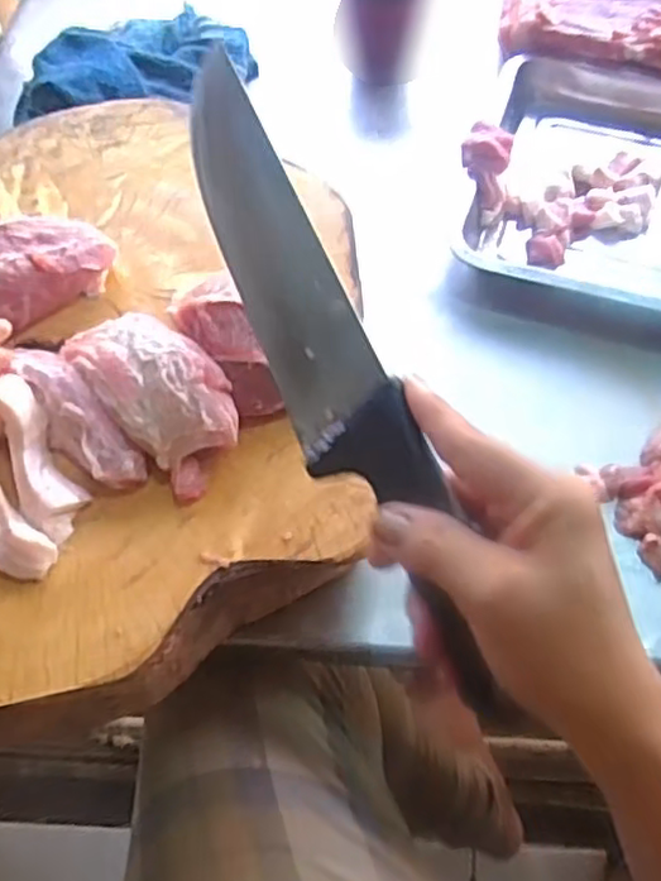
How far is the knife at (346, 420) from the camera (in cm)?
34.6
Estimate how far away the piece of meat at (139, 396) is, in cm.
43.6
